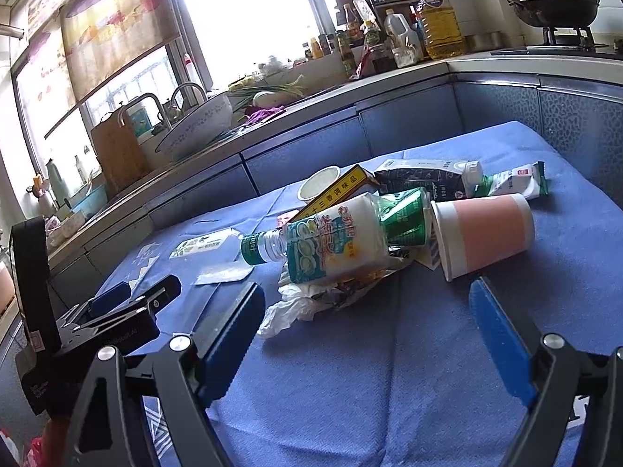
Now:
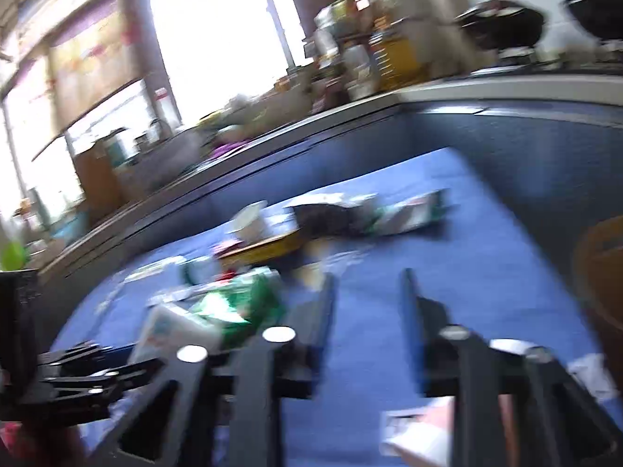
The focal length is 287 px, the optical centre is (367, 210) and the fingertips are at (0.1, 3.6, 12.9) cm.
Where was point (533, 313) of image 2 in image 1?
out of view
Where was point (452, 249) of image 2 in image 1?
[566, 222]
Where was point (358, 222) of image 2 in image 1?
[466, 190]
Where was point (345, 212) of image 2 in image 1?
[455, 178]
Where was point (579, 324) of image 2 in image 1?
out of view
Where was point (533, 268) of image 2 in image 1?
out of view
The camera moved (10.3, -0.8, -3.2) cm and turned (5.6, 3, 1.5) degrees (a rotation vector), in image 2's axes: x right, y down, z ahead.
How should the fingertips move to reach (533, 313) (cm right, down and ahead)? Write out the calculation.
Same point in image 1: out of view, so can't triangulate
Depth by eye ≈ 18.4 cm
Right of the camera ≈ 12.8 cm
Down from the camera ≈ 8.0 cm
From the fingertips = (right, down, depth) − fingertips = (12.8, 8.0, 18.4) − (0.1, 3.6, 12.9) = (12.7, 4.4, 5.5) cm
Is that point where the fingertips would close? no
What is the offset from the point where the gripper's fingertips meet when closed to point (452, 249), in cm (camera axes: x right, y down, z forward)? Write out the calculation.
Same point in image 1: (566, 222)
Lens distortion: too large to triangulate
Depth by eye ≈ 27.9 cm
Right of the camera ≈ 8.6 cm
Down from the camera ≈ 4.0 cm
From the fingertips = (right, down, depth) − fingertips = (8.6, 4.0, 27.9) − (0.1, 3.6, 12.9) = (8.5, 0.4, 15.0) cm
Is that point where the fingertips would close? no
